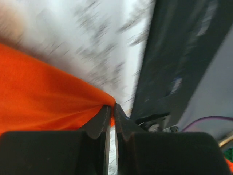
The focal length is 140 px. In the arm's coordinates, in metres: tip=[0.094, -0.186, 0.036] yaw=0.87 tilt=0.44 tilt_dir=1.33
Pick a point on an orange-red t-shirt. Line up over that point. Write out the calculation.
Orange-red t-shirt: pixel (43, 98)
Spot straight below the gripper: (112, 106)
Offset right in the picture ≈ -0.062 m
Offset up in the picture ≈ 0.019 m
Picture right, in the arm's axes = (cos(yaw), sin(yaw)) = (cos(0.87), sin(0.87)) = (0.645, 0.764)
Picture up, in the arm's axes = (-sin(yaw), cos(yaw)) = (-0.764, 0.645)
Move = offset right × picture right + offset up × picture up = -0.062 × (0.645, 0.764) + 0.019 × (-0.764, 0.645) = (-0.055, -0.035) m
Target = tip + move = (0.094, -0.186) + (-0.055, -0.035) = (0.039, -0.221) m
Length of the move = √((-0.055)² + (-0.035)²) = 0.065 m
Lined up before the move (within 0.02 m)? 0.065 ≥ 0.02, so no
